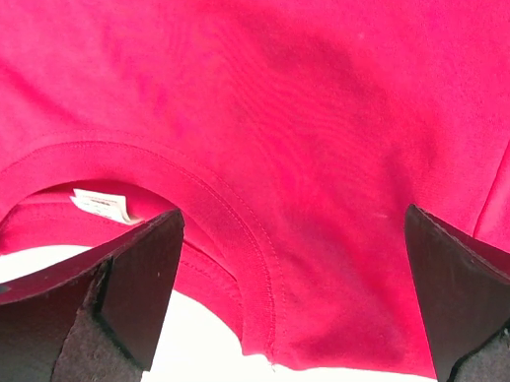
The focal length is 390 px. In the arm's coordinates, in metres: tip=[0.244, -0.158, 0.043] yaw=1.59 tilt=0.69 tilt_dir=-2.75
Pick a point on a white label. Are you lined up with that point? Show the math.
White label: pixel (109, 207)
Where the gripper would land if lowered straight down: (310, 196)
Error right in the image ~ -0.103 m
Error up in the image ~ -0.012 m
Image right, in the arm's axes = (cos(yaw), sin(yaw)) = (cos(1.59), sin(1.59)) = (-0.019, 1.000)
Image up, in the arm's axes = (-sin(yaw), cos(yaw)) = (-1.000, -0.019)
Move = error right * image right + error up * image up = -0.103 * (-0.019, 1.000) + (-0.012) * (-1.000, -0.019) = (0.014, -0.103) m
New position = tip + move = (0.244, -0.158) + (0.014, -0.103) = (0.258, -0.261) m
Distance to move = sqrt(0.014**2 + (-0.103)**2) = 0.104 m
Lined up (within 0.02 m)? 0.104 >= 0.02, so no
